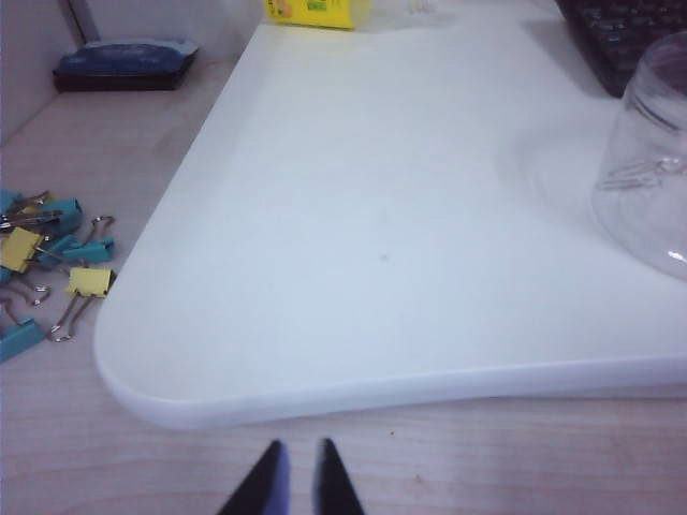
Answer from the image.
1. Find out if the spot at (52, 53) is farther than 300 millimetres from the camera
Yes.
2. How far off is the spot at (660, 307) from whoever took this picture?
Around 186 millimetres.
3. farther from camera: the spot at (550, 107) or the spot at (406, 489)?
The spot at (550, 107).
4. Please tell me the depth of the spot at (367, 357) as seen from the camera.
Around 177 millimetres.
5. Does the gap between the lens and the spot at (497, 388) exceed 300 millimetres?
No.
6. Tell me the distance between the spot at (497, 388) and the spot at (367, 357).
Around 48 millimetres.
7. Estimate the real-world distance between the spot at (249, 168) and the spot at (660, 307).
Around 209 millimetres.
